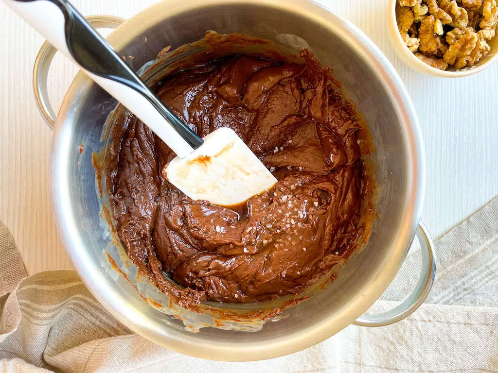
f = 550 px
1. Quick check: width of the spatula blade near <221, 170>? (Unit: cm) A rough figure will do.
around 5 centimeters
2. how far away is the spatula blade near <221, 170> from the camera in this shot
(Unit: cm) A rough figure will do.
around 38 centimeters
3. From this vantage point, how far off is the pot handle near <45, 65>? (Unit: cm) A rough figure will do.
around 36 centimeters
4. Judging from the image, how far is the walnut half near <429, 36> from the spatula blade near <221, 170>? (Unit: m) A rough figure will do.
around 0.18 meters
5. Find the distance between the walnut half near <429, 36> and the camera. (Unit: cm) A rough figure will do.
around 41 centimeters
